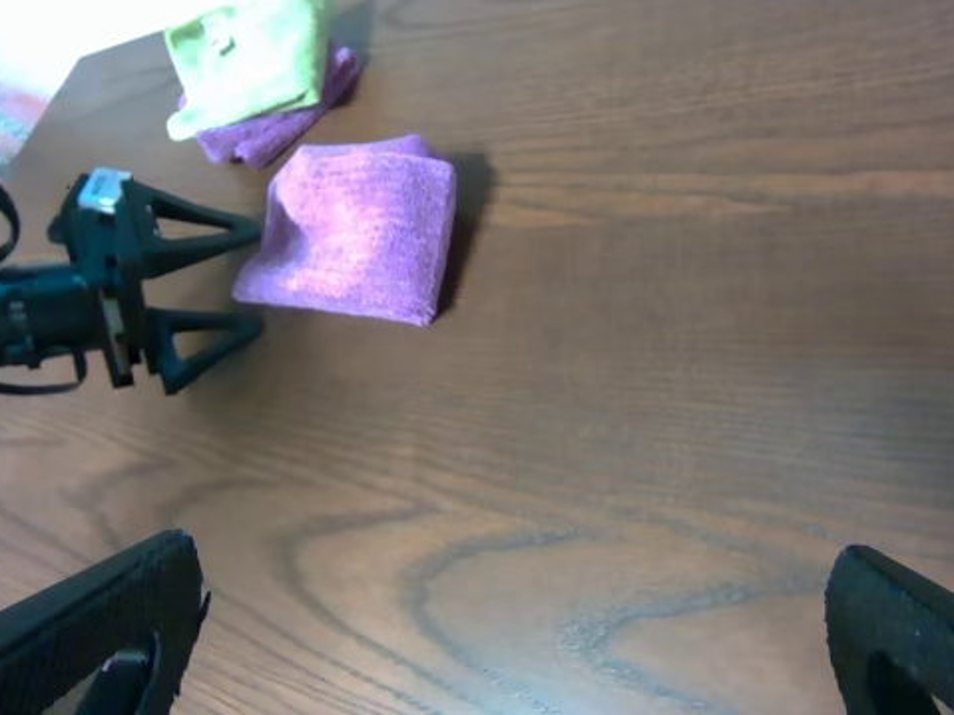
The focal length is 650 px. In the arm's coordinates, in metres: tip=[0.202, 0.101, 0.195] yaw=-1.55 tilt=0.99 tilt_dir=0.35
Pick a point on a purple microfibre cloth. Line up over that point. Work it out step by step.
Purple microfibre cloth: pixel (349, 259)
Going straight down, the gripper lands at: (740, 656)
Gap right in the image ≈ -0.186 m
Gap up in the image ≈ 0.220 m
Image right, in the arm's axes = (cos(yaw), sin(yaw)) = (cos(-1.55), sin(-1.55)) = (0.021, -1.000)
Image up, in the arm's axes = (-sin(yaw), cos(yaw)) = (1.000, 0.021)
Move = gap right × image right + gap up × image up = -0.186 × (0.021, -1.000) + 0.220 × (1.000, 0.021) = (0.216, 0.191) m
New position = tip + move = (0.202, 0.101) + (0.216, 0.191) = (0.418, 0.292) m
Distance to move = √(0.216² + 0.191²) = 0.288 m
Already lined up (within 0.02 m)? 0.288 ≥ 0.02, so no
